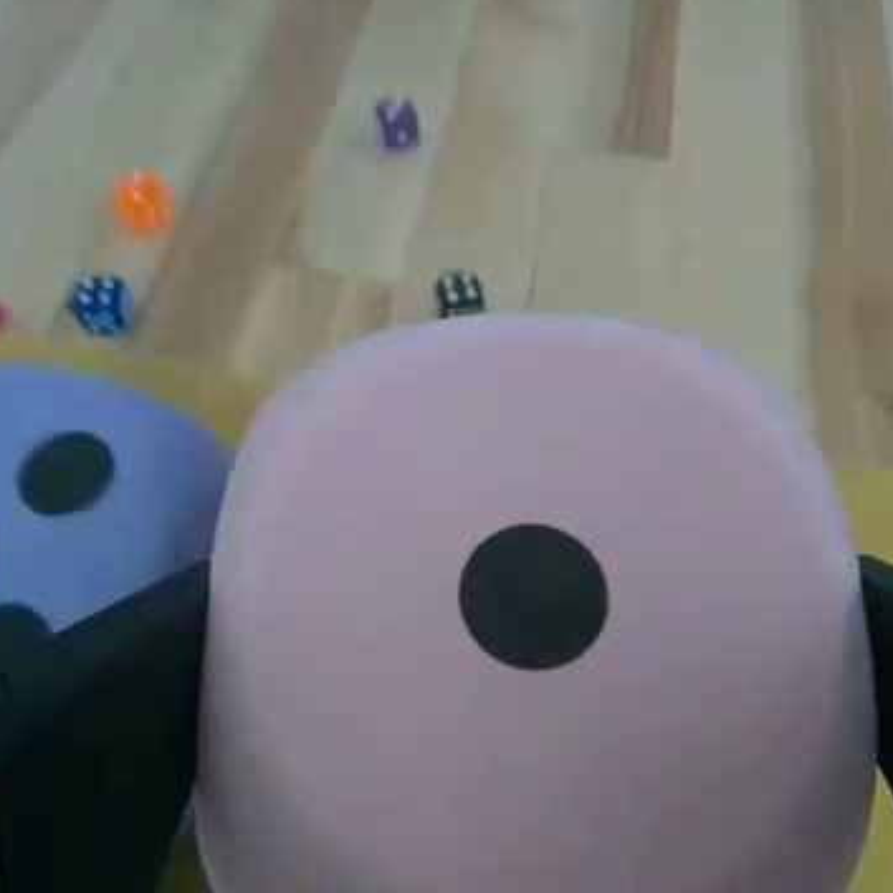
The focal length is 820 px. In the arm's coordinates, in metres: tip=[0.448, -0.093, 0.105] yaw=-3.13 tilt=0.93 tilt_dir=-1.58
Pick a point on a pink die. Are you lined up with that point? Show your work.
Pink die: pixel (532, 593)
Spot straight below the gripper: (538, 590)
Error right in the image ≈ -0.003 m
Error up in the image ≈ -0.008 m
Image right, in the arm's axes = (cos(yaw), sin(yaw)) = (cos(-3.13), sin(-3.13)) = (-1.000, -0.012)
Image up, in the arm's axes = (-sin(yaw), cos(yaw)) = (0.012, -1.000)
Move = error right × image right + error up × image up = -0.003 × (-1.000, -0.012) + (-0.008) × (0.012, -1.000) = (0.003, 0.008) m
New position = tip + move = (0.448, -0.093) + (0.003, 0.008) = (0.451, -0.085) m
Distance to move = √(0.003² + 0.008²) = 0.009 m
Lined up (within 0.02 m)? 0.009 < 0.02, so yes
